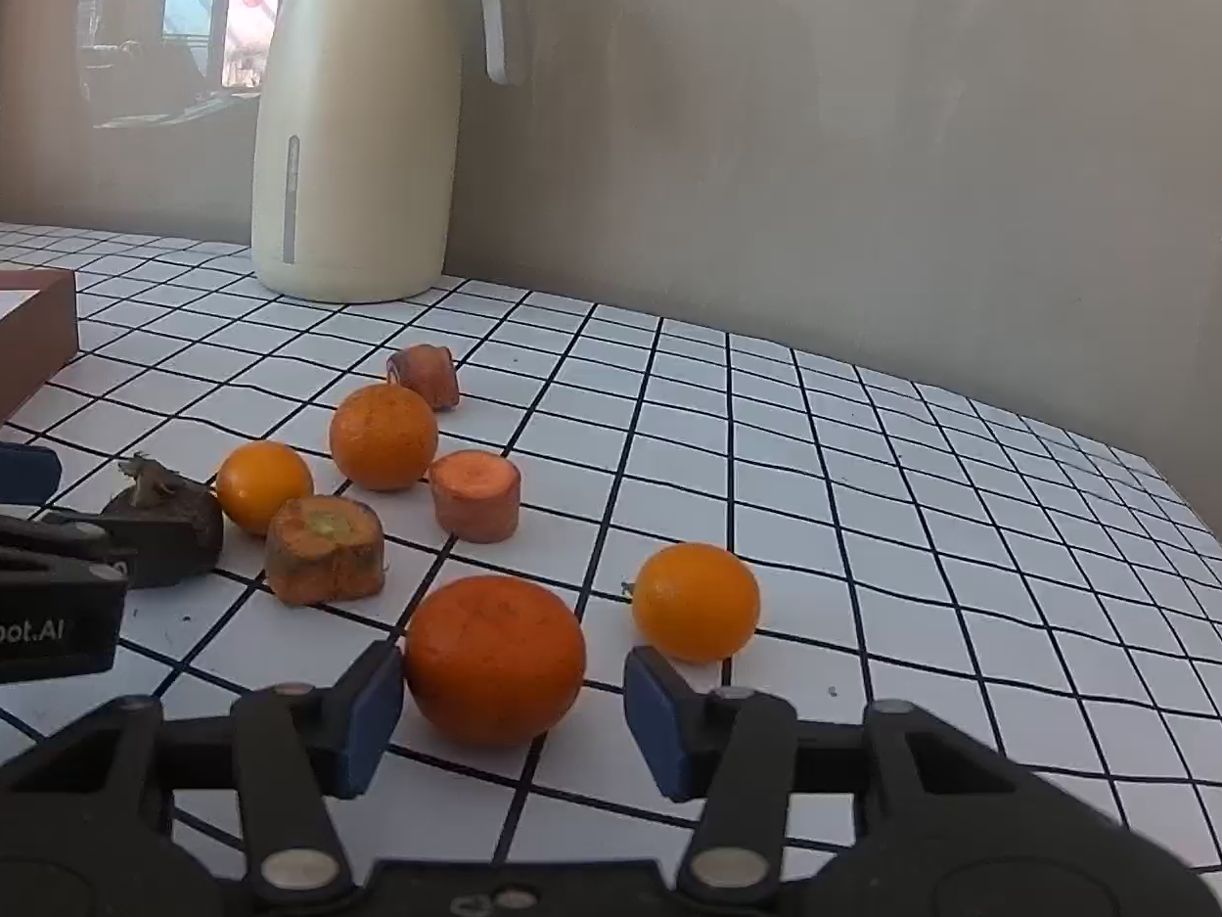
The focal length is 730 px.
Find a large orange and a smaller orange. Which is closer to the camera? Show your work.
Large orange: pixel (494, 659), depth ≈ 13.9 cm
Smaller orange: pixel (698, 603), depth ≈ 19.3 cm
Comparison: 13.9 < 19.3
Closer to the camera: large orange
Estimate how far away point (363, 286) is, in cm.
43.6
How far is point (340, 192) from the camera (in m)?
0.401
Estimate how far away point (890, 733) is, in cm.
8.0
